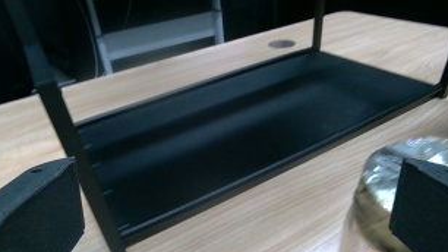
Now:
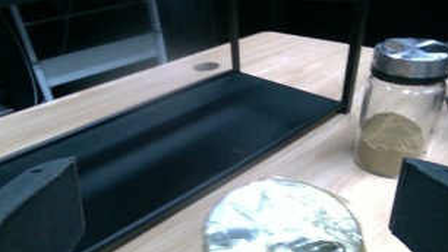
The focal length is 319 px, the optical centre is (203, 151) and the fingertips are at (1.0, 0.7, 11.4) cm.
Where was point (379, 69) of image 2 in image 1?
out of view
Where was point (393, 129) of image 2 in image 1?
out of view
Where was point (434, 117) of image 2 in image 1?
out of view
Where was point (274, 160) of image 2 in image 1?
[364, 139]
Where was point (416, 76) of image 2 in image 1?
out of view
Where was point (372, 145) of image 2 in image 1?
out of view
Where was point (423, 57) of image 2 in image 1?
out of view
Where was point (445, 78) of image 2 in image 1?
out of view
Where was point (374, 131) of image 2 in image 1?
out of view
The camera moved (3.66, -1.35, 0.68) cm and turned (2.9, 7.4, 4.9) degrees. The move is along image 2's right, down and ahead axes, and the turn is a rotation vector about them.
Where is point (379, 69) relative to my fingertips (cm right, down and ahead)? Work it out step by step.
Match in image 1: out of view, so can't triangulate
Estimated depth ≈ 20.9 cm
Right of the camera ≈ 11.7 cm
Down from the camera ≈ -5.4 cm
Offset = (right, down, depth) - fingertips = (11.7, -5.4, 20.9) - (1.0, 0.7, 11.4) = (10.7, -6.1, 9.5) cm
Would closing now pinch that exact spot? no
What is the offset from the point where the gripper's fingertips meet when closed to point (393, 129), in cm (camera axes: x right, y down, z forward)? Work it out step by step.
Match in image 1: out of view, so can't triangulate
Estimated depth ≈ 21.8 cm
Right of the camera = (x - centre x) · depth / focal length = (393 - 203) · 21.8 / 319 = 13.0 cm
Down from the camera = (y - centre y) · depth / focal length = (129 - 151) · 21.8 / 319 = -1.5 cm
Offset = (right, down, depth) - fingertips = (13.0, -1.5, 21.8) - (1.0, 0.7, 11.4) = (12.0, -2.2, 10.4) cm
Would closing now pinch that exact spot? no
